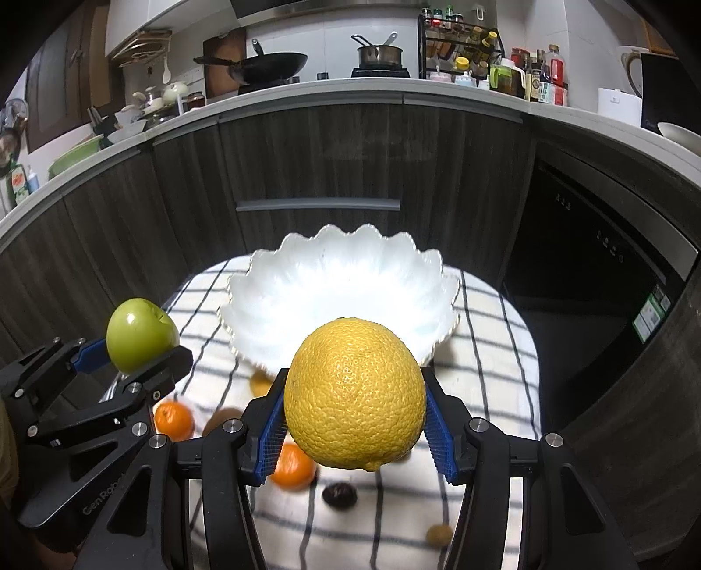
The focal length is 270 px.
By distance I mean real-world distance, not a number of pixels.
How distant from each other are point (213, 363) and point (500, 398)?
1.180 ft

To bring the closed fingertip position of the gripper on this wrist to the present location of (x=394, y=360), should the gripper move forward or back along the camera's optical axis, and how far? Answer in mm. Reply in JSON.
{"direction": "back", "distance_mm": 42}

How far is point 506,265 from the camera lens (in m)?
0.869

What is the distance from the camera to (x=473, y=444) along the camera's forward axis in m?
0.066

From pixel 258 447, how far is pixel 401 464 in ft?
0.678

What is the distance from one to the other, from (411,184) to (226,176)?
64.0cm

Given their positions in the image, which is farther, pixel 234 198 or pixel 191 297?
pixel 234 198

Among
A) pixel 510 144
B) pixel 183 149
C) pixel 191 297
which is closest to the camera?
pixel 191 297

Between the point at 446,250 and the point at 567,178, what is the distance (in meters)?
0.508

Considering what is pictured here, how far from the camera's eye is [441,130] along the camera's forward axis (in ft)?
2.062

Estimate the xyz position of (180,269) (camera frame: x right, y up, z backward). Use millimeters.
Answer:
(-836, 158, -1098)

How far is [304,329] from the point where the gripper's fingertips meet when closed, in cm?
23.3

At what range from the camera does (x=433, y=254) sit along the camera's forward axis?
0.355 m

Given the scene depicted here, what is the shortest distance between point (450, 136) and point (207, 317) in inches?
29.79

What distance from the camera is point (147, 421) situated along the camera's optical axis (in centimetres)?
7.8

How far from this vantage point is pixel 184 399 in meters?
0.255

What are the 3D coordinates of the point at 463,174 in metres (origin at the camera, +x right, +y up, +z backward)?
(0.331, 0.388, -0.706)

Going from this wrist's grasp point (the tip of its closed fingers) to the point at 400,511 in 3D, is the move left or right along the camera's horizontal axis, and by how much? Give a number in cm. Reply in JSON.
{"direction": "right", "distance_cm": 4.0}

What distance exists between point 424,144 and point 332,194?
0.335 metres

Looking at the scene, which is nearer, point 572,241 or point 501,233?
point 572,241

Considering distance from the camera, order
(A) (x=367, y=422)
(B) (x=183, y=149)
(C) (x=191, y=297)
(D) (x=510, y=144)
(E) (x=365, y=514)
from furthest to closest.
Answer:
(B) (x=183, y=149)
(D) (x=510, y=144)
(C) (x=191, y=297)
(E) (x=365, y=514)
(A) (x=367, y=422)

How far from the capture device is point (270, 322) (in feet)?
1.157

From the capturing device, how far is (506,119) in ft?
1.817

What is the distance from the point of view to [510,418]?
0.244 metres

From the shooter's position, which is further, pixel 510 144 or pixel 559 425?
pixel 510 144

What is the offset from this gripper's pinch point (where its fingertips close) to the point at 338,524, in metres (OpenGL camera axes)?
(-0.015, -0.161, -0.051)

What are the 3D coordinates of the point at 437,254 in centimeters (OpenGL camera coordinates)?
(11.2, 6.4, -34.9)
